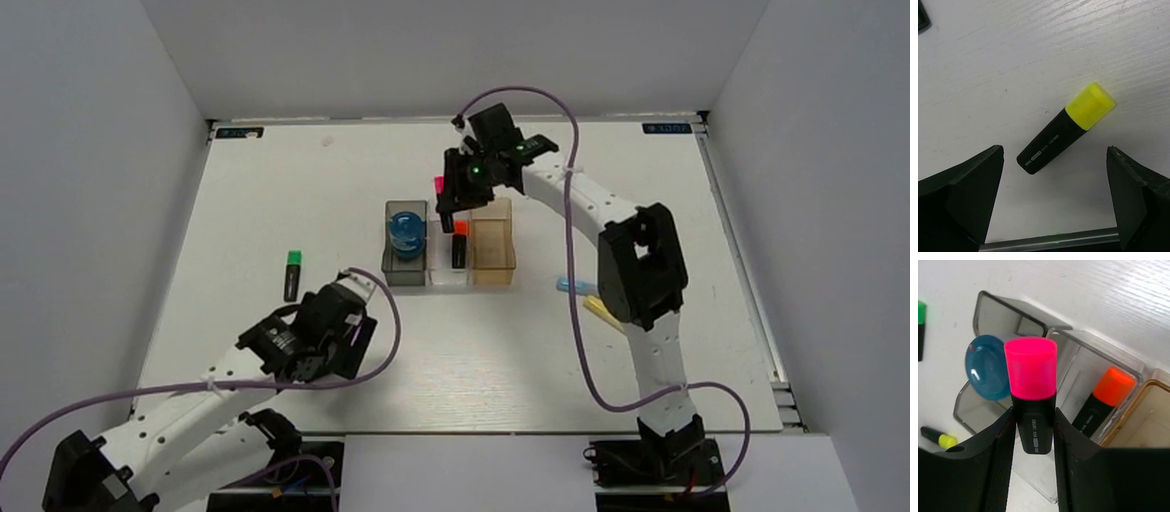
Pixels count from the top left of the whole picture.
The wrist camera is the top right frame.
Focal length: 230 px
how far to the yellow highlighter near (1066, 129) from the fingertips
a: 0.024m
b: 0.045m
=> b: 0.045m
